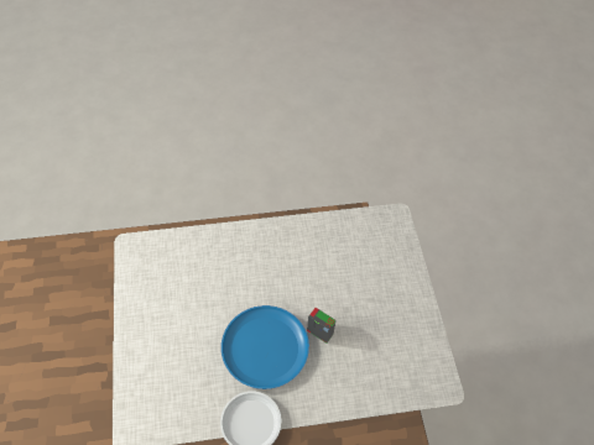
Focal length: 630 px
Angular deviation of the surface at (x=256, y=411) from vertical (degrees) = 90
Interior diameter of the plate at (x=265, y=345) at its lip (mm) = 140
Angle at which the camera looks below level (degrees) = 57
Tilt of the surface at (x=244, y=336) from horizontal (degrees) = 0
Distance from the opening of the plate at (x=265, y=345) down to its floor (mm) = 12
